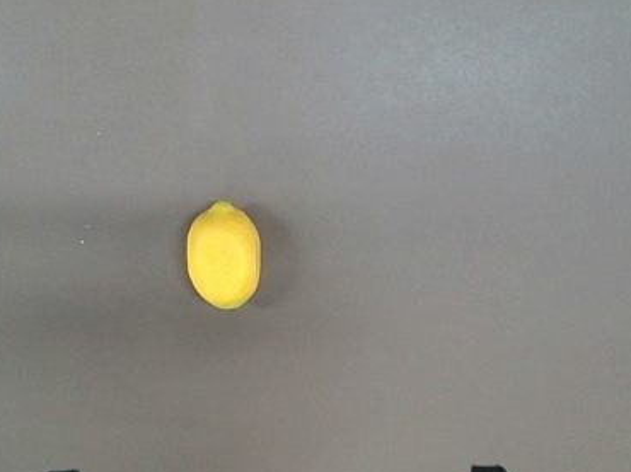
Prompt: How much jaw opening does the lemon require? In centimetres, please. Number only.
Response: 5.8

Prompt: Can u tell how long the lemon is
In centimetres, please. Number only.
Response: 8.8

